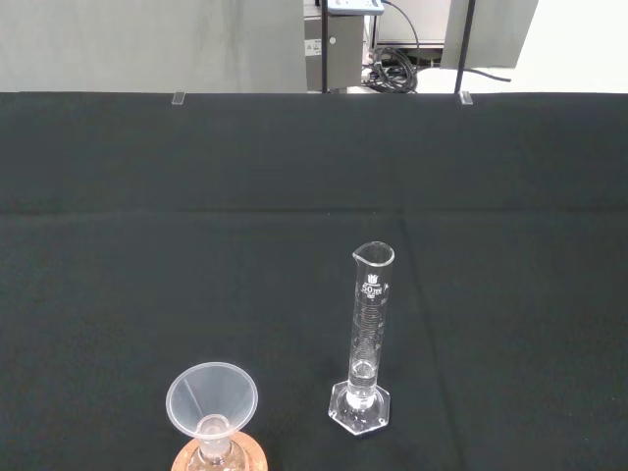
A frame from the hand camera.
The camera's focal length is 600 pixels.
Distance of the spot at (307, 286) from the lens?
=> ~690 millimetres
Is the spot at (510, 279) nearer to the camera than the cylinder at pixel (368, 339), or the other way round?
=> the cylinder at pixel (368, 339)
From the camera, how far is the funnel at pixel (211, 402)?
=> ~448 millimetres
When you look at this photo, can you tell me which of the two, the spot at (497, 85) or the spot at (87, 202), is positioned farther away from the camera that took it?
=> the spot at (497, 85)
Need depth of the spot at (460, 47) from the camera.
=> ~2168 millimetres
